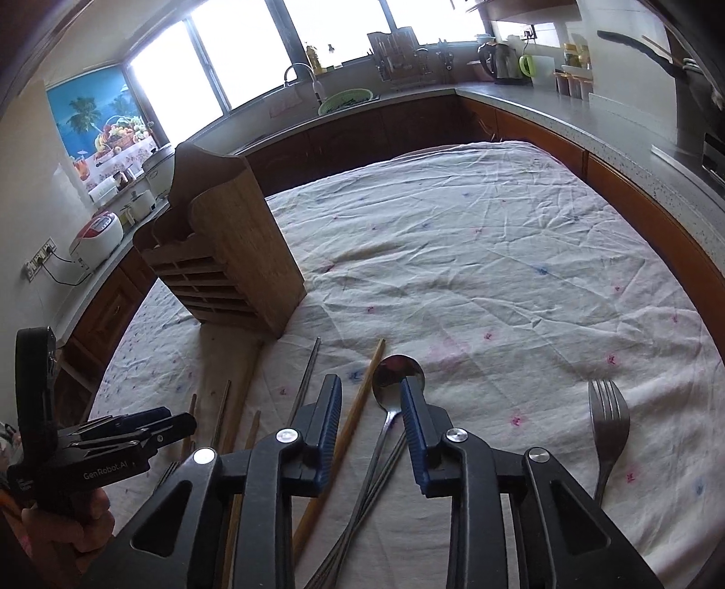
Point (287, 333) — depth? 23.9 cm
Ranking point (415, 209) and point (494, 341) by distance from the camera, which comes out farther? Point (415, 209)
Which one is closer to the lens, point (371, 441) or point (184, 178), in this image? Point (371, 441)
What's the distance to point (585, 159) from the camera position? 31.3 cm
